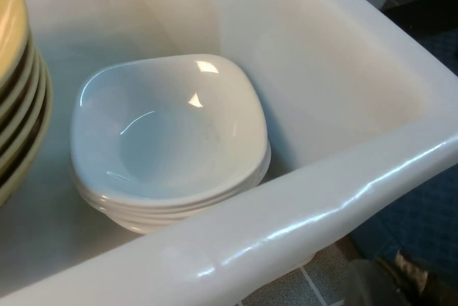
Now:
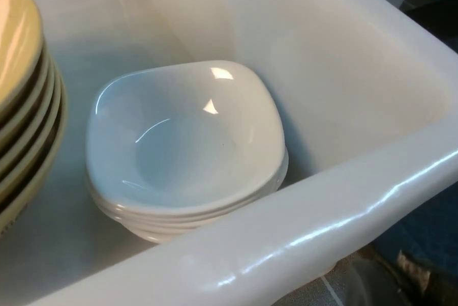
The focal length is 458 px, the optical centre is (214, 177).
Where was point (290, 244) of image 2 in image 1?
[268, 237]
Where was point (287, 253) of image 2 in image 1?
[265, 246]
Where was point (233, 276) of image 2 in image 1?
[213, 267]
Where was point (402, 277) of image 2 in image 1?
on the gripper
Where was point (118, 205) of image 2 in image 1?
[103, 196]
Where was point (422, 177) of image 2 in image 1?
[395, 175]
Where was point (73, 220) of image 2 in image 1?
[58, 210]
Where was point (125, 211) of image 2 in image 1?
[109, 202]
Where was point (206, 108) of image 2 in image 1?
[190, 101]
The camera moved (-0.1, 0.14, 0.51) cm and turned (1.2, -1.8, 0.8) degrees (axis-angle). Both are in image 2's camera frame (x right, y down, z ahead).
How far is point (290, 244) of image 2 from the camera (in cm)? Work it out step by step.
Same point in image 1: (268, 237)
Lens distortion: small
Corrected for the turn = (268, 237) rotated by (-1.2, 1.8, -0.8) degrees = (284, 246)
Shift in x = 284 − 290 = -6 px, too small to triangulate
Estimated depth ≈ 15.0 cm
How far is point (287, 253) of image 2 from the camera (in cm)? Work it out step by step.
Same point in image 1: (265, 246)
Lens distortion: small
Corrected for the turn = (265, 246) rotated by (-1.2, 1.8, -0.8) degrees = (281, 255)
Shift in x = 281 − 287 = -6 px, too small to triangulate
Estimated depth ≈ 14.9 cm
